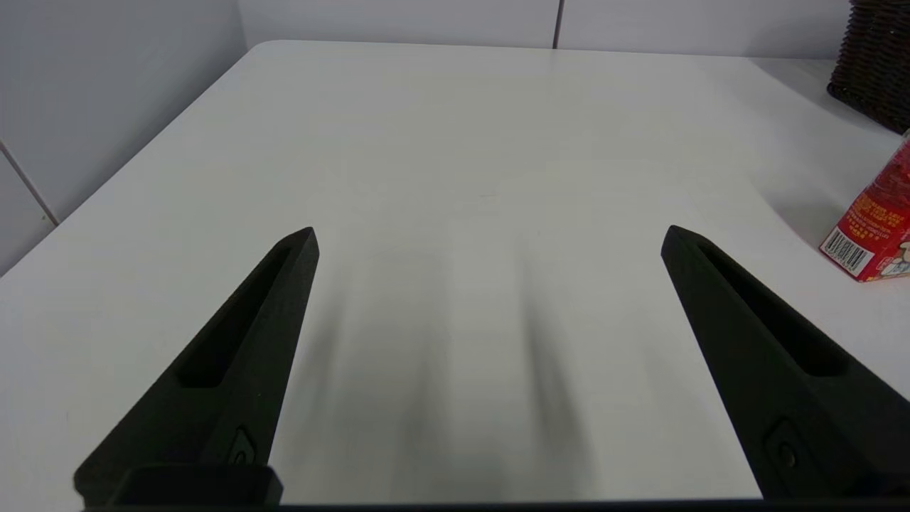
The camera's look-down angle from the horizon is 41 deg.
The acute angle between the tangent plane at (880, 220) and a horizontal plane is 88 deg.
